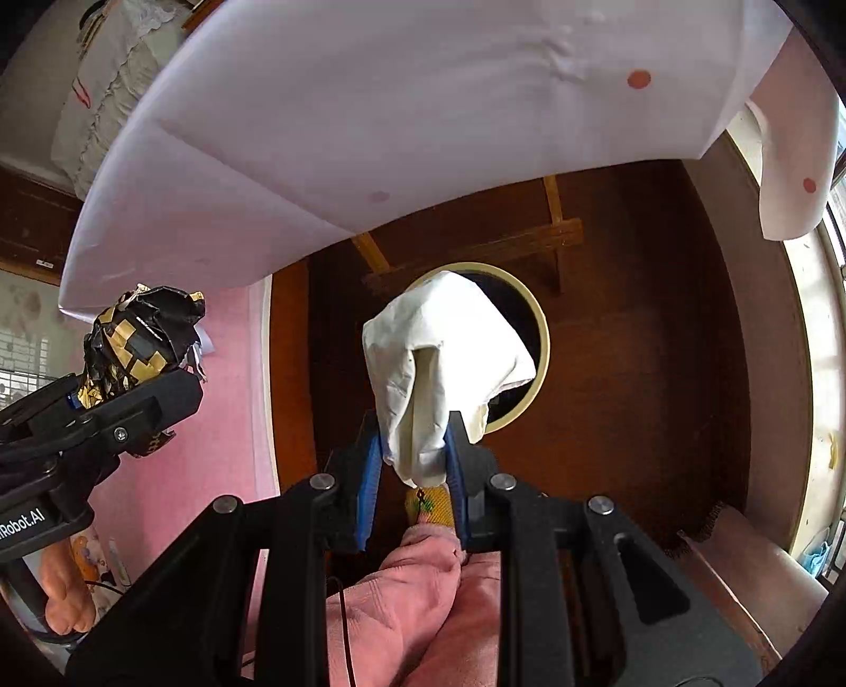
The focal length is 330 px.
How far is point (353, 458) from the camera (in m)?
0.090
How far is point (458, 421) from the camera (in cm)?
10.5
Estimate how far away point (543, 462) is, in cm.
60.8
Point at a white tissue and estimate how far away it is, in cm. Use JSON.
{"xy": [444, 359], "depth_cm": 10.9}
